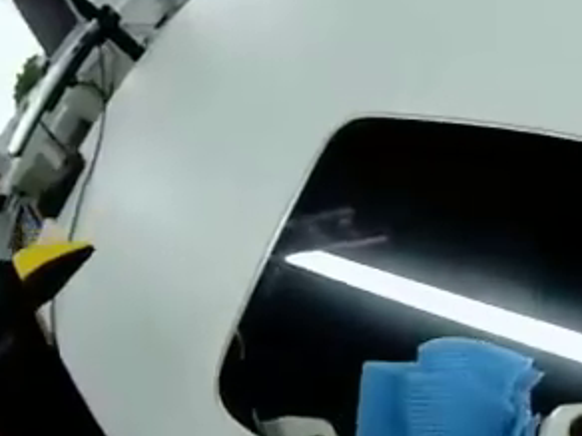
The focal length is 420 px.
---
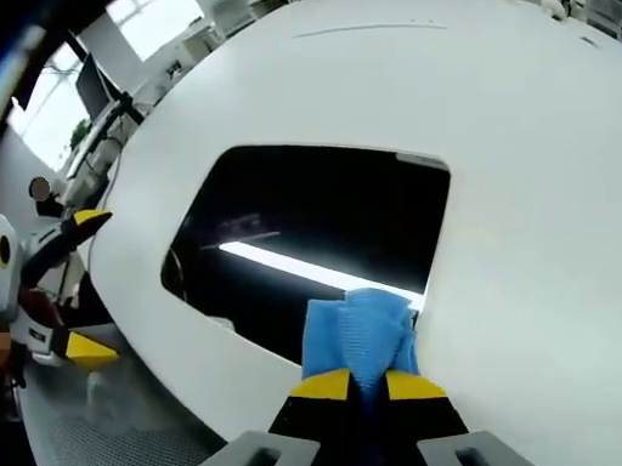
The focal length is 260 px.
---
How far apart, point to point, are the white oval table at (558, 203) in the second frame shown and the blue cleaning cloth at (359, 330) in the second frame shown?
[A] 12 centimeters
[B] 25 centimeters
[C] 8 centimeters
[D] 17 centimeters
D

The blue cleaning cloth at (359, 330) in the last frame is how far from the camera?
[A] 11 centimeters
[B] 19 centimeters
A

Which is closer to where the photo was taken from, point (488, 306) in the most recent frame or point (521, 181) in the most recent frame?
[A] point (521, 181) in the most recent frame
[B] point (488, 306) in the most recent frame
B

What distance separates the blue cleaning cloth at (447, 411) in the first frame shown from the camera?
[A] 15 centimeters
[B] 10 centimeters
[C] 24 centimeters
B

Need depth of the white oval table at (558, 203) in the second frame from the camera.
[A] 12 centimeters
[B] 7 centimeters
A

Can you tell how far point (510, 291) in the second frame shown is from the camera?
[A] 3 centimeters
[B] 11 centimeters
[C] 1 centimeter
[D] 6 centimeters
B

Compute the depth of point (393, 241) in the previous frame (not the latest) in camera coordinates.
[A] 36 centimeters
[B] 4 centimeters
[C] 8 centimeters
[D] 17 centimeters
D

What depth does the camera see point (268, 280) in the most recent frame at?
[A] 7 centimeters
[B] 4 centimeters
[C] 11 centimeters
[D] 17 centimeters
D

